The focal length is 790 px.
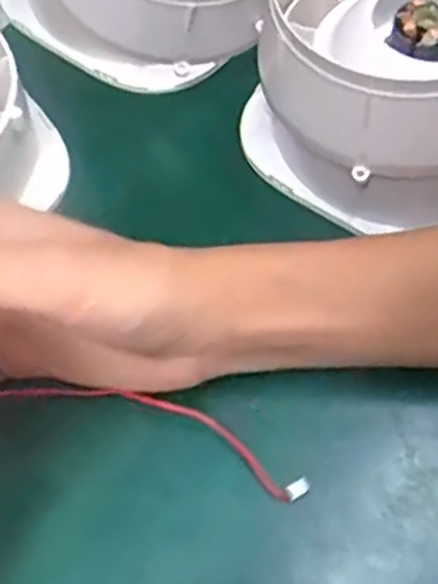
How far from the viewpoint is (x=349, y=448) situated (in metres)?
0.307

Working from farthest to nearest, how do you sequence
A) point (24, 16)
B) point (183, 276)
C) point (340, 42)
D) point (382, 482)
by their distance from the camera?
point (24, 16) → point (340, 42) → point (382, 482) → point (183, 276)

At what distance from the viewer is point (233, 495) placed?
0.973 ft

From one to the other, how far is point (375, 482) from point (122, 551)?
0.095 m

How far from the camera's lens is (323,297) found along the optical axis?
28.5 centimetres

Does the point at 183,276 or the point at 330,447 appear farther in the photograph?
the point at 330,447

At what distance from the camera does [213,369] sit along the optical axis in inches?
11.72

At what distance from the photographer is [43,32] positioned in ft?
1.345

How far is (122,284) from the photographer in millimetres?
254

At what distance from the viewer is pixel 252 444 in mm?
302

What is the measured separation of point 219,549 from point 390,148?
162 millimetres

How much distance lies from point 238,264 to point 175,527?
9.7 cm

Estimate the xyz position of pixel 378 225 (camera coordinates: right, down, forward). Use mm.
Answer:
(73, -31, 353)

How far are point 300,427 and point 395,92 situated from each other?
133mm

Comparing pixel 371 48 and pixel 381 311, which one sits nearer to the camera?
pixel 381 311

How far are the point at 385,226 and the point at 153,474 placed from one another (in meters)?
0.149

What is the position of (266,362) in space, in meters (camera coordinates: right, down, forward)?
(0.018, 0.026, 0.298)

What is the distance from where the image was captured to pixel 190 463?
29.9 centimetres

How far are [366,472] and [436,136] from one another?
132 millimetres

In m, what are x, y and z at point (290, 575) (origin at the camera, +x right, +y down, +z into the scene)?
(0.026, 0.099, 0.288)

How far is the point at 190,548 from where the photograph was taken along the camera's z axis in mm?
290

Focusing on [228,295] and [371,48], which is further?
[371,48]

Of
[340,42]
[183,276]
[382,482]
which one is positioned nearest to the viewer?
[183,276]
